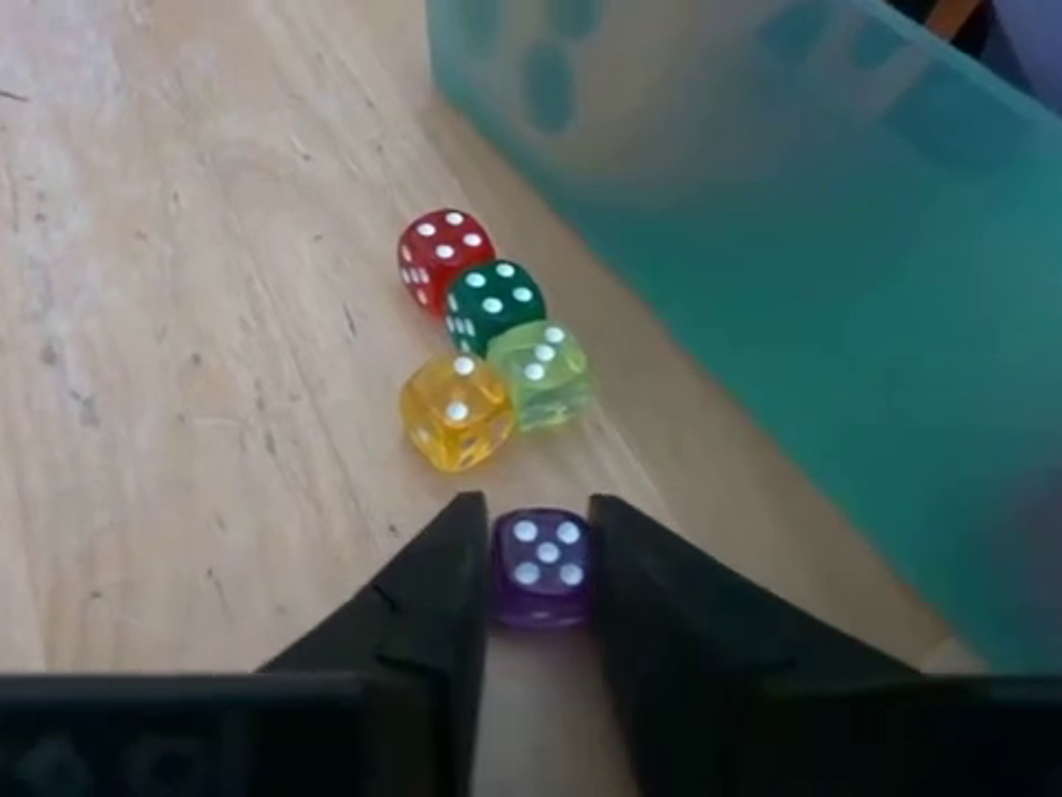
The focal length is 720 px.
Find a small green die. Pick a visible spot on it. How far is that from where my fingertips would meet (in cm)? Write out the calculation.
Where the fingertips would meet: pixel (535, 527), depth ≈ 10.9 cm
Small green die: pixel (492, 297), depth ≈ 12.2 cm
Ahead = object depth − fingertip depth = 12.2 − 10.9 = 1.3 cm
Right of the fingertips ≈ -0.6 cm
Down from the fingertips ≈ -3.7 cm
Total distance = √(ahead² + right² + down²) = √(1.3² + (-0.6)² + (-3.7)²) = 4.0 cm
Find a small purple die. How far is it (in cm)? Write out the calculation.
Pixel: (540, 552)
Edges: (542, 510), (542, 627)
Size in the image = 627 − 510 = 117 px
Physical size ≈ 1.6 cm
Distance from the camera = focal length × physical size ÷ size in the image = 720 × 1.6 ÷ 117 = 9.8 cm
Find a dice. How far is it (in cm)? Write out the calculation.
Pixel: (443, 244)
Edges: (408, 289), (471, 218)
Size in the image = √((471 − 408)² + (289 − 218)²) = 95 px
Physical size ≈ 1.7 cm
Distance from the camera = focal length × physical size ÷ size in the image = 720 × 1.7 ÷ 95 = 12.9 cm
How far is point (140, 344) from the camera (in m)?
0.126
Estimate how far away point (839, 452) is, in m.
0.115
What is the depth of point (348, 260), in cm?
14.2
